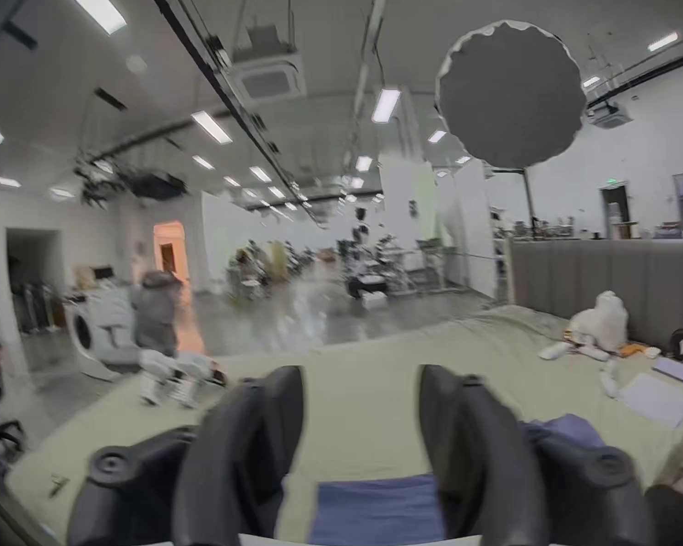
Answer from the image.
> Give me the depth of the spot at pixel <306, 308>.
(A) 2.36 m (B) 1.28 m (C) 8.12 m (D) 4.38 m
(D)
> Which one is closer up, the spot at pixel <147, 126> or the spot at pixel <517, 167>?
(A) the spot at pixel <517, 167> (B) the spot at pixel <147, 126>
(A)
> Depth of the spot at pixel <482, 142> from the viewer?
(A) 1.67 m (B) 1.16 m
(B)
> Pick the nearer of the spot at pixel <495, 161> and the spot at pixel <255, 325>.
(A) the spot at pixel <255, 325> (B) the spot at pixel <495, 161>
(B)
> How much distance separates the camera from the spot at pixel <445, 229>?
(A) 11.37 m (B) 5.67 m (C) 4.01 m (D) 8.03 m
(C)
